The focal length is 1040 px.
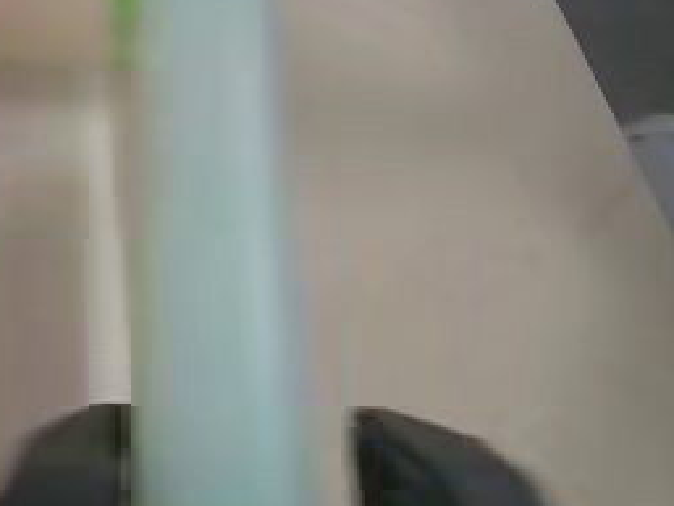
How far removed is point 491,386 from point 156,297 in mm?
78

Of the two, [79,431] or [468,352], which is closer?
[79,431]

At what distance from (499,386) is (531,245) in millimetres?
33

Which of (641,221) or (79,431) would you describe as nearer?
(79,431)

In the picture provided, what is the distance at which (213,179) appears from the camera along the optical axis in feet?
0.329

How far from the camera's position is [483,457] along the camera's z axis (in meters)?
0.089

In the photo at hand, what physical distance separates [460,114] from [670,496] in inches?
3.18

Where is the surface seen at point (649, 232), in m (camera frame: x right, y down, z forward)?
(0.054, -0.003, 0.194)

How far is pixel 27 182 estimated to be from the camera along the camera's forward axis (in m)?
0.156

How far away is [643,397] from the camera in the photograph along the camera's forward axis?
166mm

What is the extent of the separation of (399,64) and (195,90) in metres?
0.100

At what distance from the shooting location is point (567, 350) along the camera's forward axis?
0.168m

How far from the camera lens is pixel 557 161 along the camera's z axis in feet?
0.655

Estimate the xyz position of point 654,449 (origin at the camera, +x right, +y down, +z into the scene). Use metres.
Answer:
(0.047, 0.030, 0.159)

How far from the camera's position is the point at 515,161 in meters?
0.196

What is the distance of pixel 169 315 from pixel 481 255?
0.308ft

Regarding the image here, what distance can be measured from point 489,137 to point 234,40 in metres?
0.091

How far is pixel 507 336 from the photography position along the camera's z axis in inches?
6.53

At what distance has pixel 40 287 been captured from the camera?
0.144 metres

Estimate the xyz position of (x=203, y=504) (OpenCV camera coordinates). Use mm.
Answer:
(-11, 20, 82)
